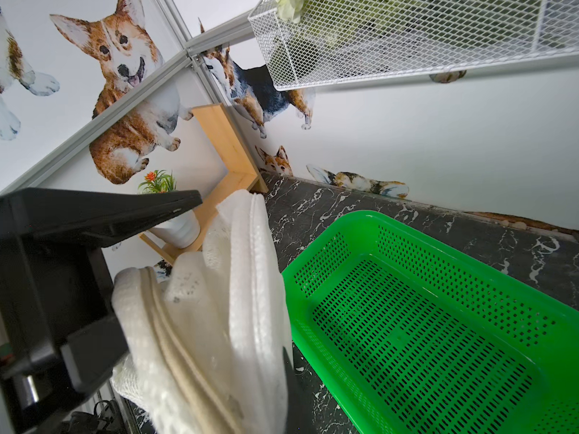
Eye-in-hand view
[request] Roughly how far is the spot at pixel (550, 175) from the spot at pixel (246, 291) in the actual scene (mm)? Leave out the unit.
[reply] 556
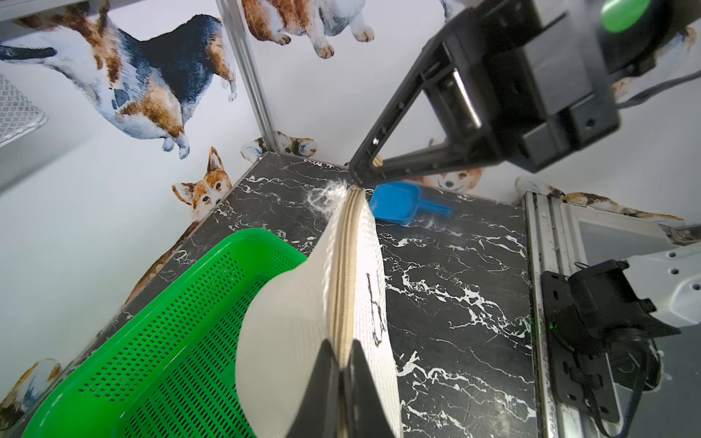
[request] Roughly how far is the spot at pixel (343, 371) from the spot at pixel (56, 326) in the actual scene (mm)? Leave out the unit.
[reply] 601
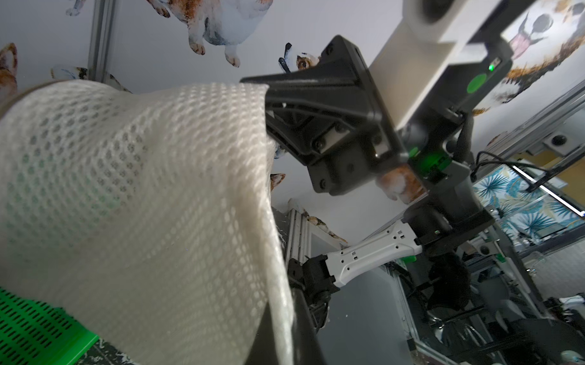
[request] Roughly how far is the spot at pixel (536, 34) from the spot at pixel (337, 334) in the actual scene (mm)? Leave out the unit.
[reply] 805
